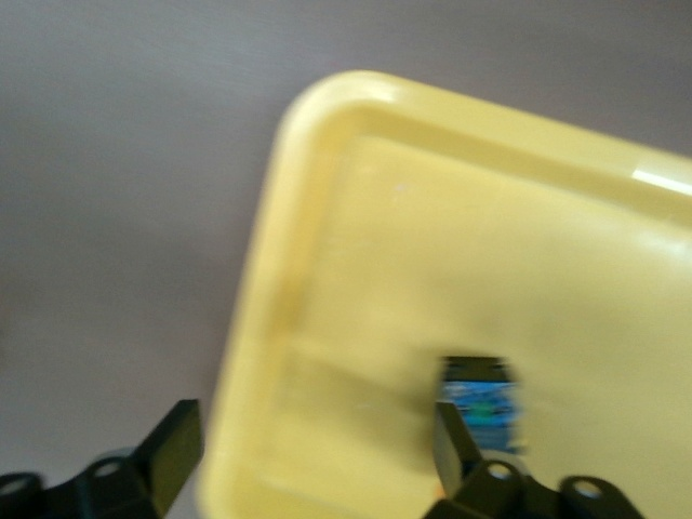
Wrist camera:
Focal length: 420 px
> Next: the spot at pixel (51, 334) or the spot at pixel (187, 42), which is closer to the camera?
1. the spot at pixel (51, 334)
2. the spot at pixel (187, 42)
2
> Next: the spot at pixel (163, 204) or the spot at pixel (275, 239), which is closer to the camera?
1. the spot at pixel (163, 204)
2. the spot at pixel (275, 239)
2
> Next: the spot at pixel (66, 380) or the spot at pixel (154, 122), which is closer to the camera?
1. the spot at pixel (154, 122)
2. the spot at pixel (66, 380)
1
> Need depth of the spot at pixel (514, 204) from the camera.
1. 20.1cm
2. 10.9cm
1
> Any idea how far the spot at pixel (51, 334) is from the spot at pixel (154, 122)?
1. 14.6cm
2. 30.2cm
1
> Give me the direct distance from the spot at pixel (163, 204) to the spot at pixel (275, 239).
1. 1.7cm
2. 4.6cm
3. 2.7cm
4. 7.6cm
4
